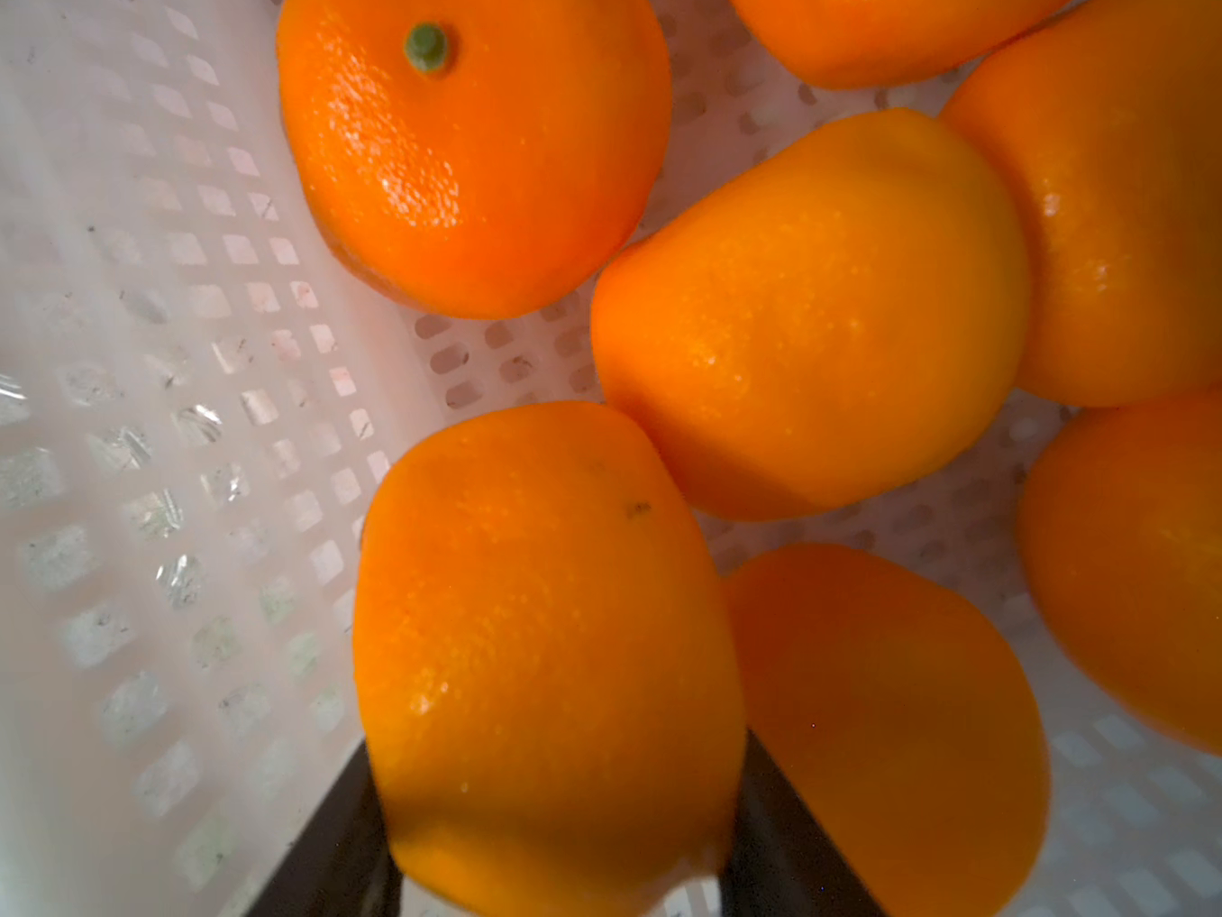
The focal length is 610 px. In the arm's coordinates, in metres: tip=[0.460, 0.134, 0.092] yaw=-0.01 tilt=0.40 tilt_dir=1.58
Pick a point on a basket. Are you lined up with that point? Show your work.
Basket: at (43, 378)
Spot straight below the gripper: (543, 738)
Gap right in the picture ≈ -0.065 m
Gap up in the picture ≈ 0.052 m
Picture right, in the arm's axes = (cos(yaw), sin(yaw)) = (cos(-0.01), sin(-0.01)) = (1.000, -0.010)
Picture up, in the arm's axes = (-sin(yaw), cos(yaw)) = (0.010, 1.000)
Move = gap right * picture right + gap up * picture up = -0.065 * (1.000, -0.010) + 0.052 * (0.010, 1.000) = (-0.064, 0.053) m
New position = tip + move = (0.460, 0.134) + (-0.064, 0.053) = (0.396, 0.187) m
Length of the move = sqrt((-0.064)^2 + 0.053^2) = 0.083 m
Lined up (within 0.02 m)? 0.083 >= 0.02, so no
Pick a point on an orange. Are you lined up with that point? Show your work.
Orange: at (476, 69)
Spot straight below the gripper: (543, 738)
Gap right in the picture ≈ -0.012 m
Gap up in the picture ≈ 0.097 m
Picture right, in the arm's axes = (cos(yaw), sin(yaw)) = (cos(-0.01), sin(-0.01)) = (1.000, -0.010)
Picture up, in the arm's axes = (-sin(yaw), cos(yaw)) = (0.010, 1.000)
Move = gap right * picture right + gap up * picture up = -0.012 * (1.000, -0.010) + 0.097 * (0.010, 1.000) = (-0.011, 0.097) m
New position = tip + move = (0.460, 0.134) + (-0.011, 0.097) = (0.449, 0.231) m
Length of the move = sqrt((-0.011)^2 + 0.097^2) = 0.098 m
Lined up (within 0.02 m)? 0.098 >= 0.02, so no
